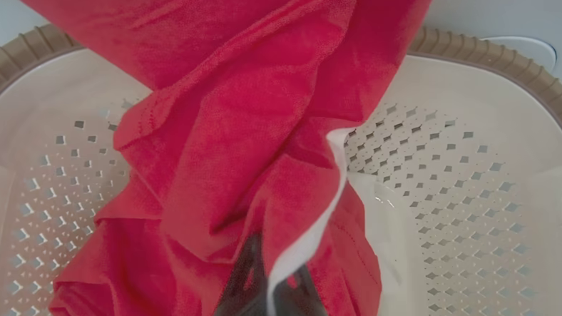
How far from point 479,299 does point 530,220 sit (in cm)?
6.2

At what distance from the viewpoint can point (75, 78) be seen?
17.3 centimetres

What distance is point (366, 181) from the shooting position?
304 millimetres

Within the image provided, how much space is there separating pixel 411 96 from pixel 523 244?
0.386 feet

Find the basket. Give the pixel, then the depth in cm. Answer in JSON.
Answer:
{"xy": [526, 73], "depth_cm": 20.2}

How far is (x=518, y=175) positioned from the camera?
0.220 metres

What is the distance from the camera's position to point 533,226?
20.9 centimetres

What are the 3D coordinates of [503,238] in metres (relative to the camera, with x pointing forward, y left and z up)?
(0.225, -0.147, -0.053)

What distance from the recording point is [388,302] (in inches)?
10.76

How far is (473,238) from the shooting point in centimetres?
24.4

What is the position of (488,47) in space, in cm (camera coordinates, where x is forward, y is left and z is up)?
(20.9, -11.9, 6.3)

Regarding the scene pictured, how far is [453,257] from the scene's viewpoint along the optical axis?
25.4 centimetres

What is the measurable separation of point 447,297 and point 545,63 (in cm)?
16.9

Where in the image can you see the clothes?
(241, 116)

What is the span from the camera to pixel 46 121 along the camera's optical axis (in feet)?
0.563
